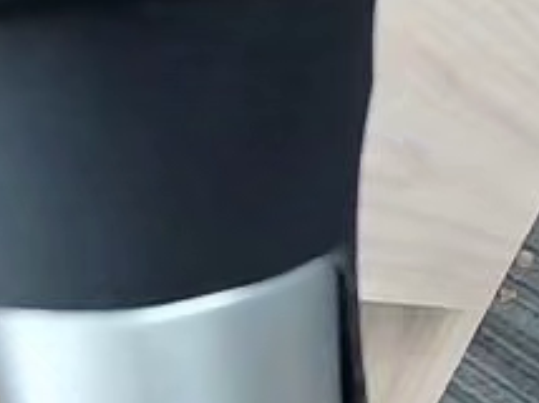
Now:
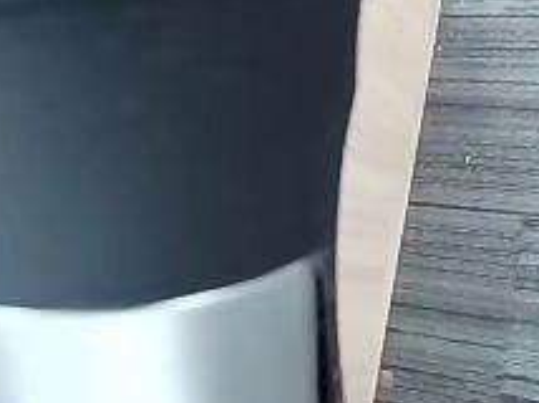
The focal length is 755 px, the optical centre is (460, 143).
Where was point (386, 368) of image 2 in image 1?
[528, 250]
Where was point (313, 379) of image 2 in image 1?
on the gripper
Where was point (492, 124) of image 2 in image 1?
out of view
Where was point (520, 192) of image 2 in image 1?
out of view
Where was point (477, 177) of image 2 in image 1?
out of view
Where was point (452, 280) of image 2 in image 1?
out of view
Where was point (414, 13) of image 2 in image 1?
out of view
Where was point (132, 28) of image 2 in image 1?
on the gripper
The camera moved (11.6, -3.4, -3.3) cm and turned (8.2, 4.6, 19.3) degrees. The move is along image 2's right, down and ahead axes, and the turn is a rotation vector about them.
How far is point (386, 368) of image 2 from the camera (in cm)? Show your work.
Same point in image 1: (528, 250)
Lens distortion: small
With the camera's turn undone = (528, 250) rotated by (-8.2, -4.6, -19.3) degrees = (520, 341)
Disparity in x = 520 - 386 = 134 px
Pixels from centre = 520 - 460 = 60 px
Depth = (focal length × move right - pixels from centre × move ahead) / disparity = (755 × 11.6 - 60 × (-3.3)) / 134 = (8758 - (-198)) / 134 = 8956 / 134 = 66.8 cm
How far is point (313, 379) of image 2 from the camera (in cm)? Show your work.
Same point in image 1: it moves with the camera, so can't triangulate
Depth ≈ 6.1 cm
